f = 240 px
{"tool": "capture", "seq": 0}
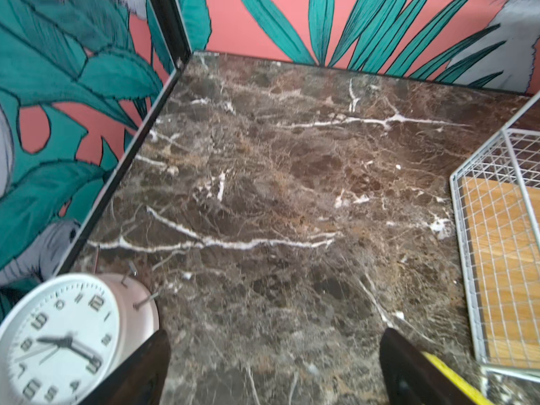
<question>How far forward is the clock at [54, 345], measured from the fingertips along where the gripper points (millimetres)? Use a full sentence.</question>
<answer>Moving straight along its axis, the tool tip reaches the level of the clock at [54, 345] after 65 millimeters.</answer>
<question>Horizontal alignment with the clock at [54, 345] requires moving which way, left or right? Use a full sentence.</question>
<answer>In this image, the clock at [54, 345] sits on the gripper's left.</answer>
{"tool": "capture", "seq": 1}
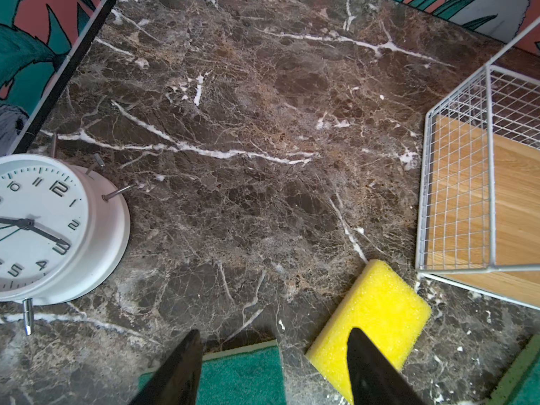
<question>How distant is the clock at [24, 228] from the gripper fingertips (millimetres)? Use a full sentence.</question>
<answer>From the end effector fingertips to the clock at [24, 228] it is 209 millimeters.</answer>
